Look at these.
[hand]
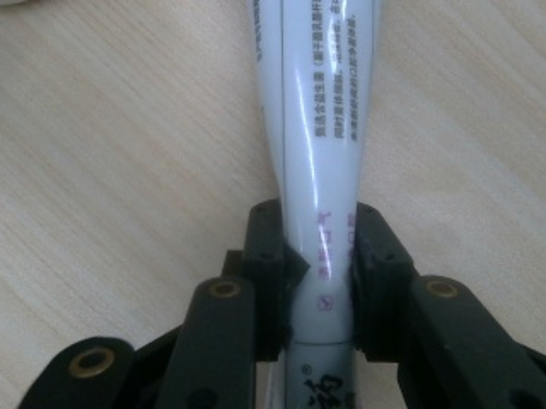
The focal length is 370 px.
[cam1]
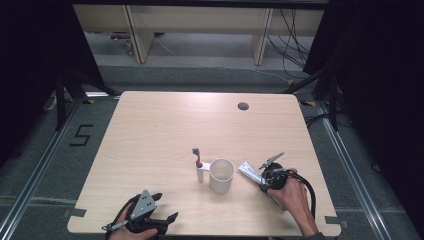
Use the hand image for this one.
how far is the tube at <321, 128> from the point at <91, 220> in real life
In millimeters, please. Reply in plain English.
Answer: In the real scene, the point at <91, 220> and the tube at <321, 128> are separated by 80 millimetres, point to point.
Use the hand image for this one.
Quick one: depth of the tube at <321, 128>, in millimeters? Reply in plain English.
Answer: Looking through the camera, the tube at <321, 128> is about 75 millimetres away.
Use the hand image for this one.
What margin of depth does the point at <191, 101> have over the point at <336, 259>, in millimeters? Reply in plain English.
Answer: Depth-wise, the point at <191, 101> exceeds the point at <336, 259> by 36 millimetres.
